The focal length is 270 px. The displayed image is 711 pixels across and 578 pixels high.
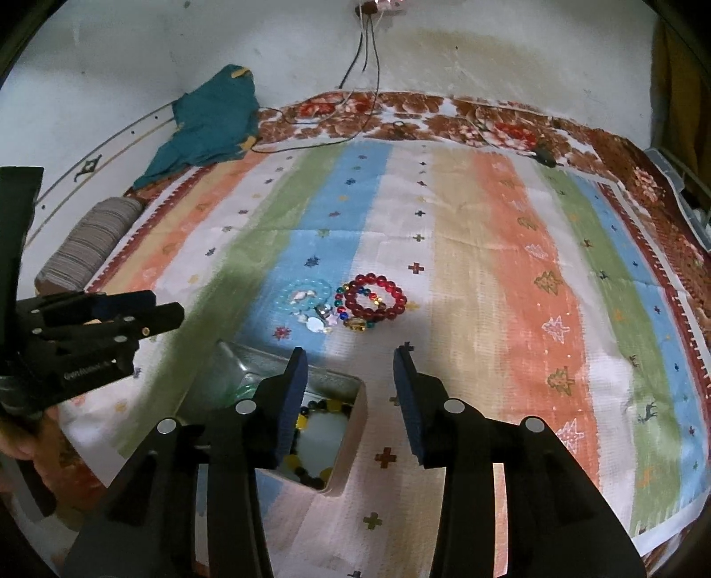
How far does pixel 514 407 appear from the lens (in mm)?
219

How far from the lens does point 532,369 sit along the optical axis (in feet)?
0.792

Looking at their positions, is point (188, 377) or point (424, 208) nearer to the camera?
point (188, 377)

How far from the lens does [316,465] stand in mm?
206

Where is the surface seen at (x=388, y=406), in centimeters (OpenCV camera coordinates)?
(3.2, 10.8, 23.8)

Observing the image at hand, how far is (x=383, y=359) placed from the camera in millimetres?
274

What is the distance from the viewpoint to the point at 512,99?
67.6 cm

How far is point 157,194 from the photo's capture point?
0.637m

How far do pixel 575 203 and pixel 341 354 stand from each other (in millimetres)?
585

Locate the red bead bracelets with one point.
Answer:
(376, 298)

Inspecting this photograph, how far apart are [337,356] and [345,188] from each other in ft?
1.123

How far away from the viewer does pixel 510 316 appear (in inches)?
11.23

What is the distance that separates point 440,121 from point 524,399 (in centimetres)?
79.1

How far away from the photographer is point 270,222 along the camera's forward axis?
453 millimetres

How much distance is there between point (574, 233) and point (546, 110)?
2.247 feet

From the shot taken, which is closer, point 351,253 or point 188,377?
point 188,377

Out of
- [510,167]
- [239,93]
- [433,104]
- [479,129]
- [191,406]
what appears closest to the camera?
[191,406]

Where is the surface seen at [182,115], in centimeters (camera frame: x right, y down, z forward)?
(-75.6, -76.8, 84.0)

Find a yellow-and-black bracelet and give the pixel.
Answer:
[311,478]

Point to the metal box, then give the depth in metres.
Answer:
(351, 427), 0.176 metres
